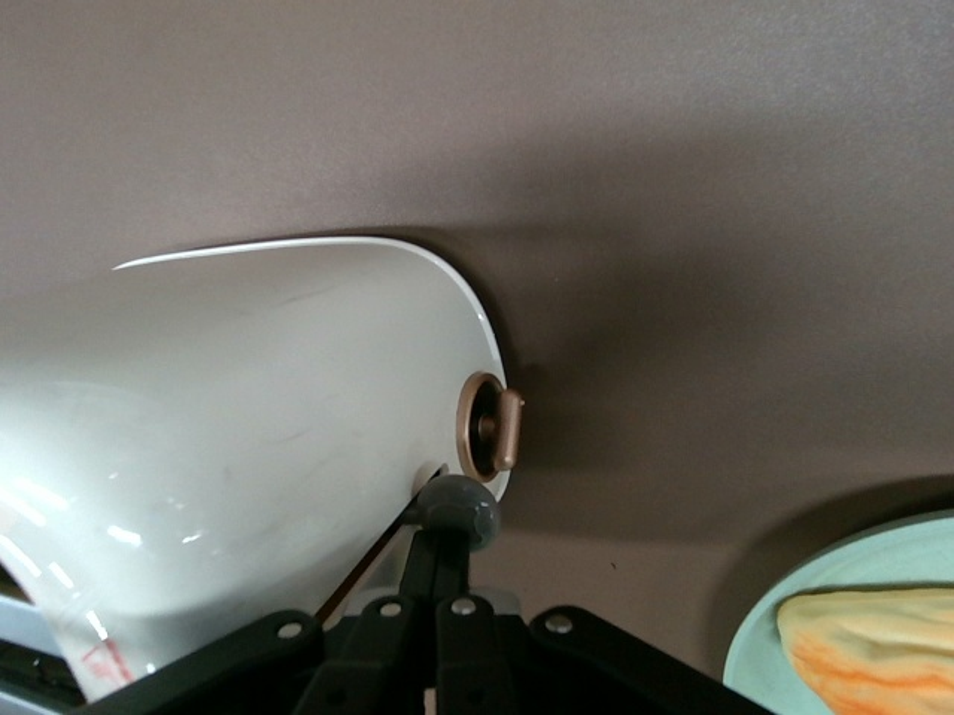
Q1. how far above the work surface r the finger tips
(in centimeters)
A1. 10.1 cm

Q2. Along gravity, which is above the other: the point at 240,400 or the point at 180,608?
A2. the point at 180,608

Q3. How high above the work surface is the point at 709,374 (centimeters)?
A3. 0.0 cm

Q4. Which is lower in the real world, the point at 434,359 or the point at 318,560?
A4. the point at 434,359

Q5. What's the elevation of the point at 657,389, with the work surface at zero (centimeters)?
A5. 0.0 cm

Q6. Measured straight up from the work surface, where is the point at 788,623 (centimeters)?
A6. 1.8 cm

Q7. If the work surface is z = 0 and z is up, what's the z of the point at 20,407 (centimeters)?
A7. 15.1 cm

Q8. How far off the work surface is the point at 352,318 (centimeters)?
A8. 7.4 cm

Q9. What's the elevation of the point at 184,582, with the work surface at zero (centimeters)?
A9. 15.3 cm

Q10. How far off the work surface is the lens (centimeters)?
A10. 21.1 cm

